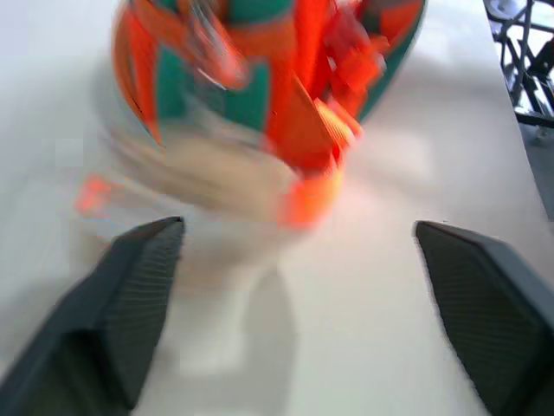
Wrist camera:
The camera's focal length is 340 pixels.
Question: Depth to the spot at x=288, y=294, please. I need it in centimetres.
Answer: 18

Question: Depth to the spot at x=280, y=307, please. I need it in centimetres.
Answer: 18

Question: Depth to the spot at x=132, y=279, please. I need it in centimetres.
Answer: 7

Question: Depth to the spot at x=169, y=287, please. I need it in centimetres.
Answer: 9

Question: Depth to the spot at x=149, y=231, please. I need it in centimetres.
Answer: 9

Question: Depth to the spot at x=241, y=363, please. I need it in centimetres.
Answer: 16

